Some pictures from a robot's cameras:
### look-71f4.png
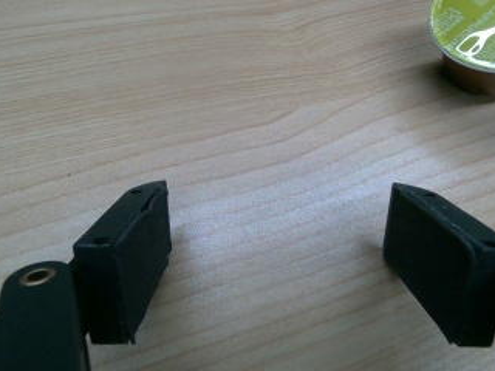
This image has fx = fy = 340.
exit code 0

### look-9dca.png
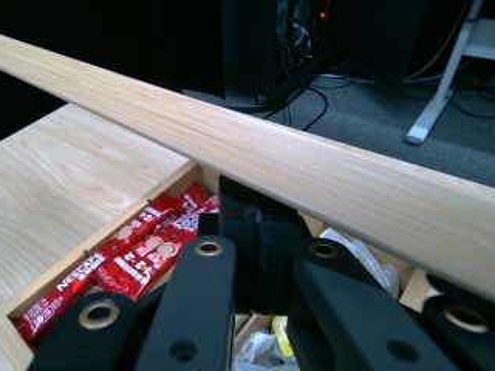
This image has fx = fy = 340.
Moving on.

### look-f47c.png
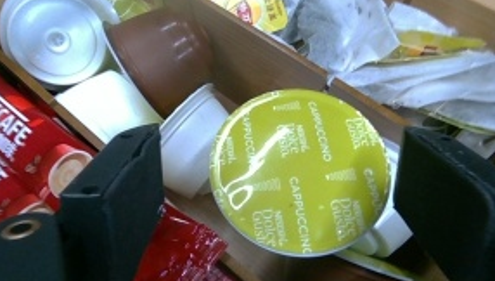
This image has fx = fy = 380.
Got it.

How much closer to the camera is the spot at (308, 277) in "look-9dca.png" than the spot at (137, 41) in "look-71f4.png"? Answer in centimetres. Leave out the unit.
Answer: 8.8
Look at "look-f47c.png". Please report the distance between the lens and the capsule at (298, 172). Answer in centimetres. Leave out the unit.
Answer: 10.9
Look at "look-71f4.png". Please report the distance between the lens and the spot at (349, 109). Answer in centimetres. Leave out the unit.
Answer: 13.6
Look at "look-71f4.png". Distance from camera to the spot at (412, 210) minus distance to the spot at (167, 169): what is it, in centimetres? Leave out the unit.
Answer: -4.5
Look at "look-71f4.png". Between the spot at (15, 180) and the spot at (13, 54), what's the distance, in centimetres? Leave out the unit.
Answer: 7.0
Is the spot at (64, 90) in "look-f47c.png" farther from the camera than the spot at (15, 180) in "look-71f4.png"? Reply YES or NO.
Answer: YES.
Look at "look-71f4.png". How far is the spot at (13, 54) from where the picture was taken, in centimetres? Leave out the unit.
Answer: 15.1
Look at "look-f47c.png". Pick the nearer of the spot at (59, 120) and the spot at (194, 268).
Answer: spot at (194, 268)
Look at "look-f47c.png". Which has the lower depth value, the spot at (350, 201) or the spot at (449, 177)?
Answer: spot at (449, 177)
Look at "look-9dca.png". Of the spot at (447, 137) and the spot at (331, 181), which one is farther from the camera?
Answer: spot at (447, 137)
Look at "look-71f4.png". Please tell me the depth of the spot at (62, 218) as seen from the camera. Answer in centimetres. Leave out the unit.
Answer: 11.2
